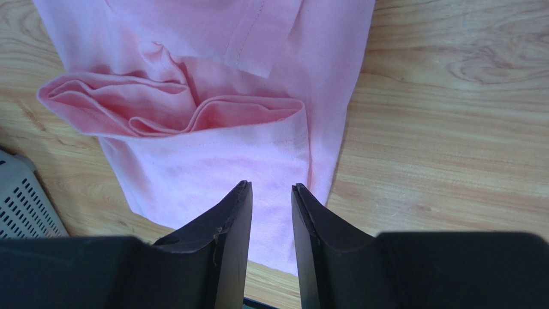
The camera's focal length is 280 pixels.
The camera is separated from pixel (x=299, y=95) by 6.1 inches.
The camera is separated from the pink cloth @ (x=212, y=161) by 8.0 inches.
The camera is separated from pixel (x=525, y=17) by 4.2 inches.
